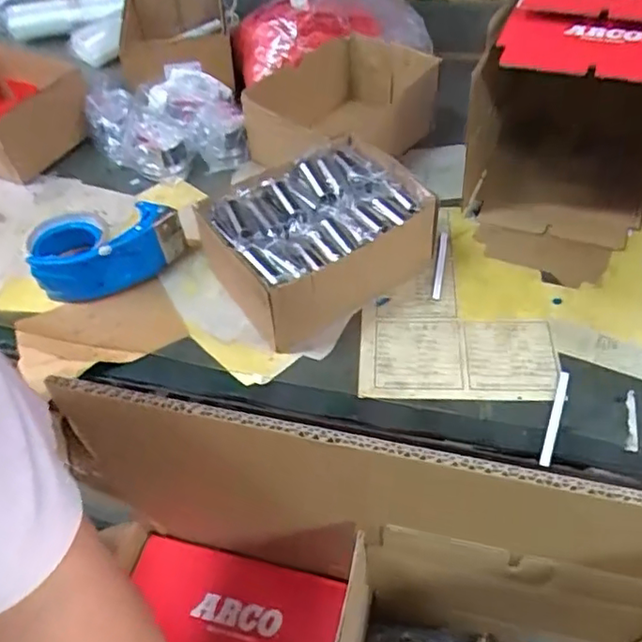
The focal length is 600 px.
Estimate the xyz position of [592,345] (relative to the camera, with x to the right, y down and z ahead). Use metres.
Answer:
(0.244, 0.022, 0.542)

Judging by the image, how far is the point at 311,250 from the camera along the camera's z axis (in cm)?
56.5

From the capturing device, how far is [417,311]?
59.1 centimetres

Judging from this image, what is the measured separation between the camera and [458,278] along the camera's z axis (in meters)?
0.613

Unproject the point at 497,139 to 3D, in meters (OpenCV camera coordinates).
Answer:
(0.200, -0.206, 0.683)

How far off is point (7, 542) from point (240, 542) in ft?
0.804

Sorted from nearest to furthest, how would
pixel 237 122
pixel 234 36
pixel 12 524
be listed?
1. pixel 12 524
2. pixel 237 122
3. pixel 234 36

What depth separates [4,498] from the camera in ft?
0.769

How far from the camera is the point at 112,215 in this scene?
0.720 m

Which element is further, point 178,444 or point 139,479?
point 139,479

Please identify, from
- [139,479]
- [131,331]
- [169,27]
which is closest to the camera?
[139,479]

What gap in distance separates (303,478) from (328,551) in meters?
0.133

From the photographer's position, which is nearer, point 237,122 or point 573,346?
point 573,346

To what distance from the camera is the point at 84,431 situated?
14.29 inches

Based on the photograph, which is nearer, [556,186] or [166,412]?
[166,412]

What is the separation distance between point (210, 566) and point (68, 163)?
59.7 centimetres

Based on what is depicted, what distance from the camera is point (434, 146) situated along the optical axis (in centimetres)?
73.4

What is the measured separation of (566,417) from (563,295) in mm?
138

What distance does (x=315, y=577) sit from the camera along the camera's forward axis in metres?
0.459

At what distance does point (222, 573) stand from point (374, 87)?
576mm

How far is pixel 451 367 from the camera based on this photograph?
541 mm

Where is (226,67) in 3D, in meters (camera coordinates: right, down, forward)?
(-0.134, -0.360, 0.856)

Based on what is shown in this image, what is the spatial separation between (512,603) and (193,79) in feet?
2.391
